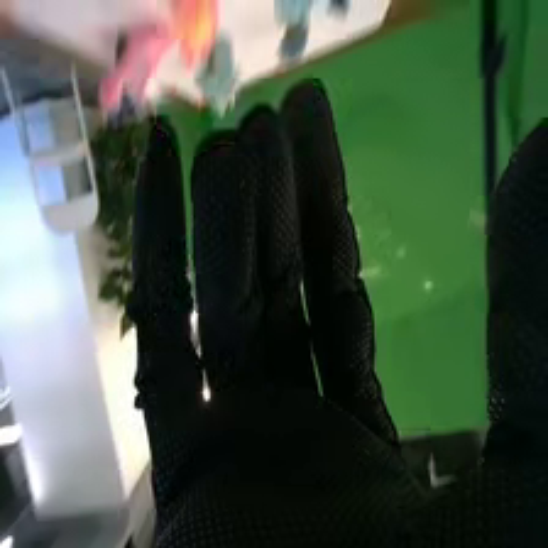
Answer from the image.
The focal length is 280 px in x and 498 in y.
camera range gap the spot at pixel (18,417) over the orange flower near (194,25): 2.55 m
3D dist the orange flower near (194,25) to the spot at pixel (118,69): 0.07 m
shallower of the spot at pixel (118,69) and the spot at pixel (395,407): The spot at pixel (118,69)
Distance (the spot at pixel (18,417), the spot at pixel (448,311)): 3.79 m
